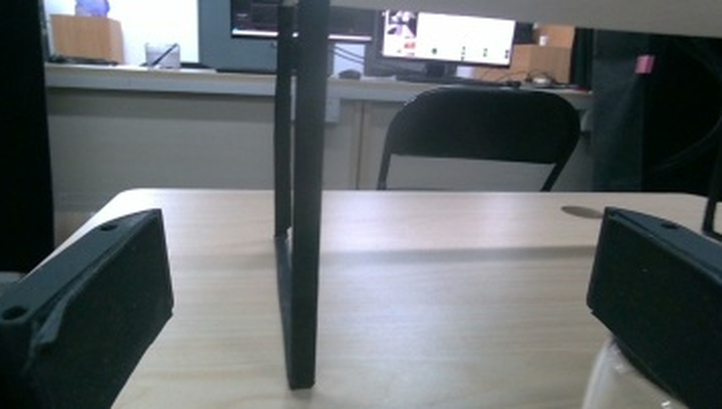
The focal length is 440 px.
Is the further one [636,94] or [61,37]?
[61,37]

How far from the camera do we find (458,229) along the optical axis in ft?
1.513

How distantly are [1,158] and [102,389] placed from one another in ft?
4.355

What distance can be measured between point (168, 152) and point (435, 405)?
145.9 cm

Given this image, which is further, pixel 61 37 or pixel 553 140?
pixel 61 37

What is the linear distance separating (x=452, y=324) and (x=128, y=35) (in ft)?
15.328

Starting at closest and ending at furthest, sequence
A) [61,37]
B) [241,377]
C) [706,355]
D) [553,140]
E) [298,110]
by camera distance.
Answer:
[706,355] < [298,110] < [241,377] < [553,140] < [61,37]

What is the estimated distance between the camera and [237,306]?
0.290 metres

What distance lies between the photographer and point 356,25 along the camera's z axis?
6.005 ft

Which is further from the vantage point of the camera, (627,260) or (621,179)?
(621,179)

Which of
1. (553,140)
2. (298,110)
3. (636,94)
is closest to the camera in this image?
(298,110)

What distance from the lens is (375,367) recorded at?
245mm

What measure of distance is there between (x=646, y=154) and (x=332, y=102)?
1.035 metres

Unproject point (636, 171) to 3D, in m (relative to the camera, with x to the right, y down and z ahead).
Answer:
(0.879, -0.108, 1.447)

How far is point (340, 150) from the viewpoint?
1.613 metres

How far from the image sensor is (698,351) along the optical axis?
7.1cm

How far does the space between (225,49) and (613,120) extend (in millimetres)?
3633

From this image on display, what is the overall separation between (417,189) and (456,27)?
736mm

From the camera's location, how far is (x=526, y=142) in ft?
3.362

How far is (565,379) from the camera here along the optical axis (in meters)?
0.248

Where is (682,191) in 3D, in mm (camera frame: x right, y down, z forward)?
(1007, -42, 1426)

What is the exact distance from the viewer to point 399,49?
1.820 metres

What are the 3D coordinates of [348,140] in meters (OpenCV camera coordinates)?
(-0.047, -0.235, 1.610)
